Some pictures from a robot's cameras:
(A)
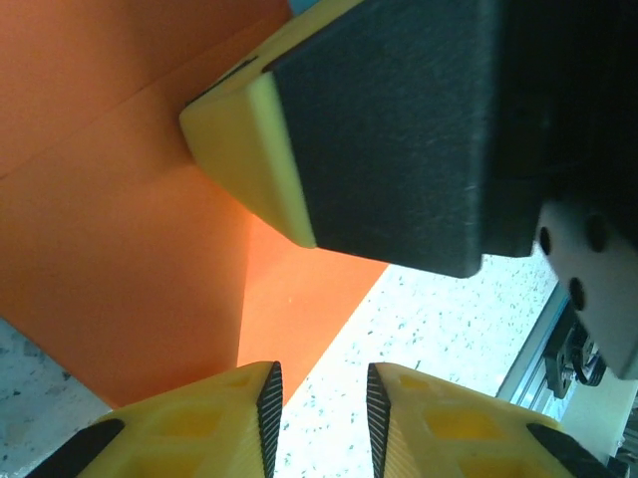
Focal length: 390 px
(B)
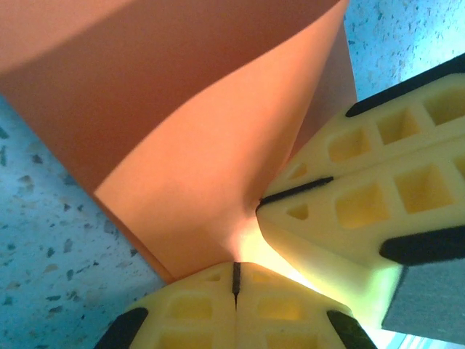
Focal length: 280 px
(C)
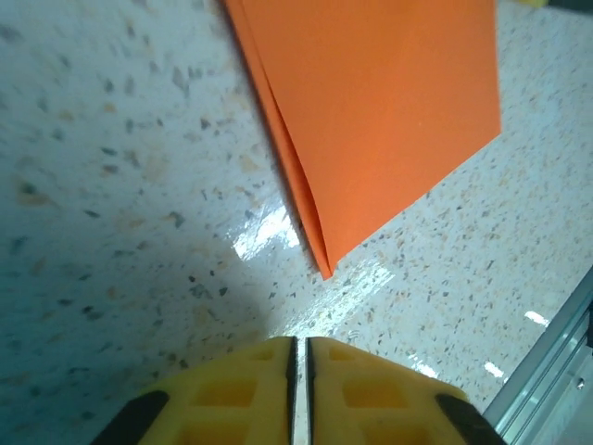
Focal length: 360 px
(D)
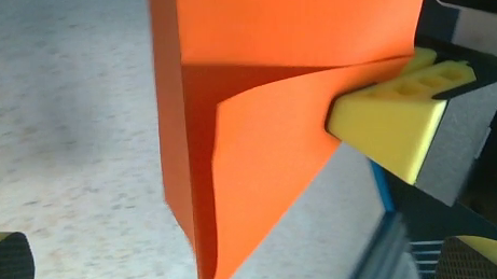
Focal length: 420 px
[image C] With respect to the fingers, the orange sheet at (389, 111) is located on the right.
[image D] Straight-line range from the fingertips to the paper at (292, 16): 80 mm.
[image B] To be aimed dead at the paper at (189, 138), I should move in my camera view up.
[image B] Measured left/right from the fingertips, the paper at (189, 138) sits 12 mm to the left.
